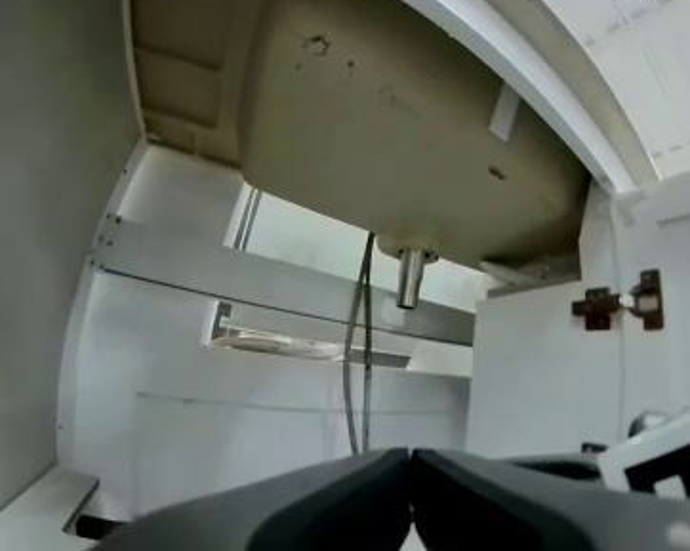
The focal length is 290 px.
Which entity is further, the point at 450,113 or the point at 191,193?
the point at 191,193

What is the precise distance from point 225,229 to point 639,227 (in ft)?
1.941

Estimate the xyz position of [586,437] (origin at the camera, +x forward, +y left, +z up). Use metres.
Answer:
(0.204, -0.246, -0.168)

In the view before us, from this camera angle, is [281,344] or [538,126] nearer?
[538,126]

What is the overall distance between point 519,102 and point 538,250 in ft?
0.794

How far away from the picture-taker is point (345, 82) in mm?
221

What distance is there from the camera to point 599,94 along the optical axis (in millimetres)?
219

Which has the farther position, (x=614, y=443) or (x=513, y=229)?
(x=513, y=229)

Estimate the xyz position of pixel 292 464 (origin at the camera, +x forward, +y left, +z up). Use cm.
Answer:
(47.3, 10.9, -34.6)

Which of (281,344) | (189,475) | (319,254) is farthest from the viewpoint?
(319,254)

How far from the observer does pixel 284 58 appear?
20.9cm

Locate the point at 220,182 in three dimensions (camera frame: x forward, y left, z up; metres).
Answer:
(0.517, 0.230, 0.171)

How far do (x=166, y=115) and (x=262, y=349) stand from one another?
0.474 metres

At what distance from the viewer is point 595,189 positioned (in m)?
0.265

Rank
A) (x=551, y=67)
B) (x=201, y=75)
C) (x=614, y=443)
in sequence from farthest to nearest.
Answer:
(x=201, y=75) > (x=551, y=67) > (x=614, y=443)

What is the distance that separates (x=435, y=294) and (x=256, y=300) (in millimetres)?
446

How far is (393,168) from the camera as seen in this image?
0.995 feet

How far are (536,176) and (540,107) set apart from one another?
0.311 ft

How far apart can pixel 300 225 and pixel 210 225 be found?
290 mm

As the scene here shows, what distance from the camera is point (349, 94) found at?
23.0cm

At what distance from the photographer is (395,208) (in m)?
0.370

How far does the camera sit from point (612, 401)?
19.1 cm

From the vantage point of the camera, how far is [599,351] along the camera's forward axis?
22.1 cm
